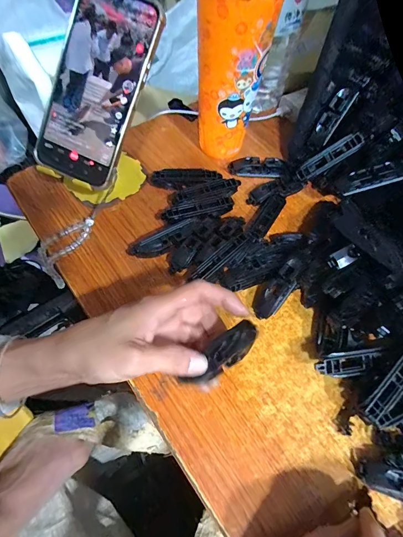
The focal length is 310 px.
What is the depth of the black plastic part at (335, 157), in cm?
36.1
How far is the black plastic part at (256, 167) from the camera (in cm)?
39.5
